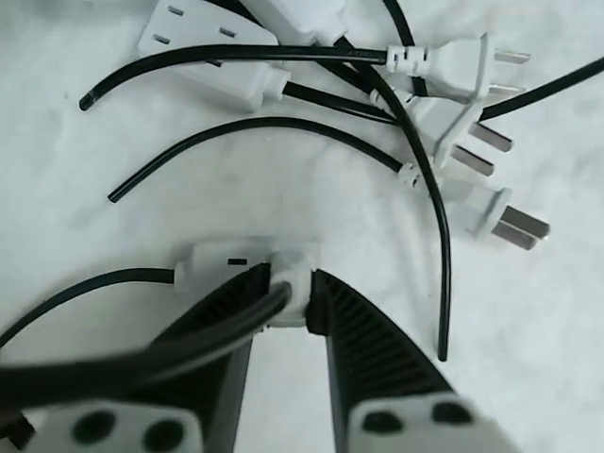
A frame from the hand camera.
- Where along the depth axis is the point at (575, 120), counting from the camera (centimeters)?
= 16.3
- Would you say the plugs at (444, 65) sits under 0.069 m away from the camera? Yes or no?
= no
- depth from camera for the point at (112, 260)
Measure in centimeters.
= 17.5
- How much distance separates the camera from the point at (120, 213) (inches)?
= 7.0
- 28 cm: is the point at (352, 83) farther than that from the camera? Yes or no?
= no
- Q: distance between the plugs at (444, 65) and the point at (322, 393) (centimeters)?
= 13.0
